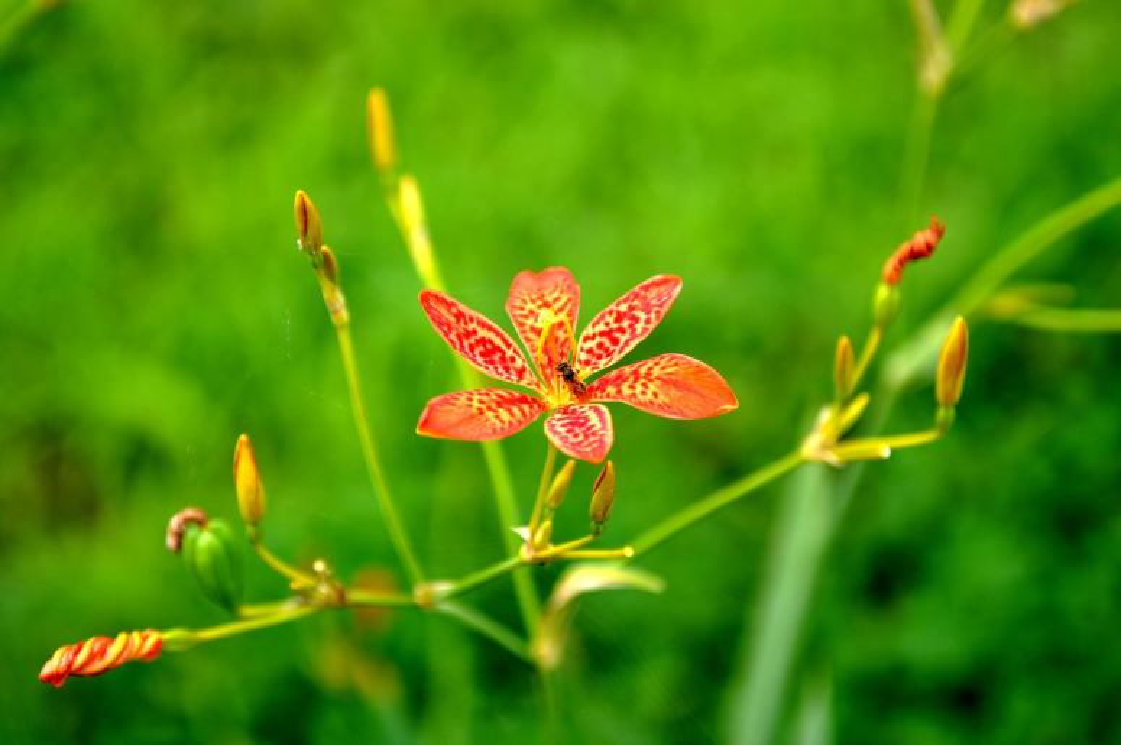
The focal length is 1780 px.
Question: Does the width of the cluster of buds located at (x=854, y=371) exceed 3.6cm? Write 1 for yes and 0 for no.
Answer: 0

Question: Does the width of the red-spotted petal located at (x=667, y=388) exceed 2cm? Write 1 for yes and 0 for no.
Answer: 0

Question: Does the width of the green seed pod located at (x=214, y=563) exceed 2cm? Write 1 for yes and 0 for no.
Answer: 0

Question: How far from the camera would you say the green seed pod located at (x=214, y=563) is? Report lengths in cm.
Answer: 29.0cm

Question: To grasp the orange-tipped bud located at (x=100, y=656), what opening width is needed? Report lengths in cm.
Answer: 0.5cm

